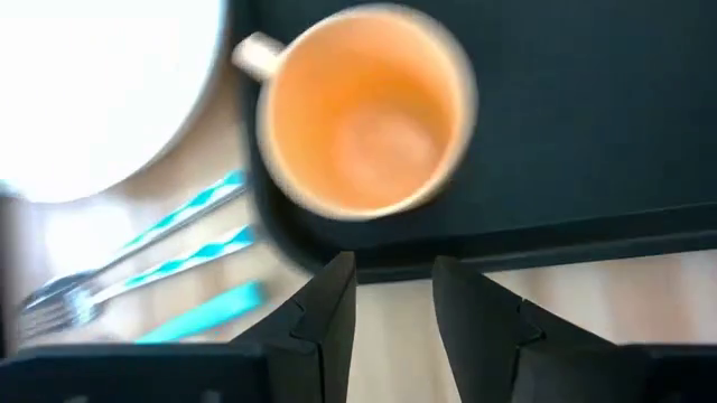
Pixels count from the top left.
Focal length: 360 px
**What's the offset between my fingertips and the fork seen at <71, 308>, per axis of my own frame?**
left by 24.2 centimeters, then down by 12.0 centimeters, then forward by 14.3 centimeters

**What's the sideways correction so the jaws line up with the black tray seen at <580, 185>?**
right by 11.7 centimeters

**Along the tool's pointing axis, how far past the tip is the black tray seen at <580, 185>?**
10.5 centimeters

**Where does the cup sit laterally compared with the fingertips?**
left by 2.8 centimeters

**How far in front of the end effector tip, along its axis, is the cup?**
10.3 centimeters

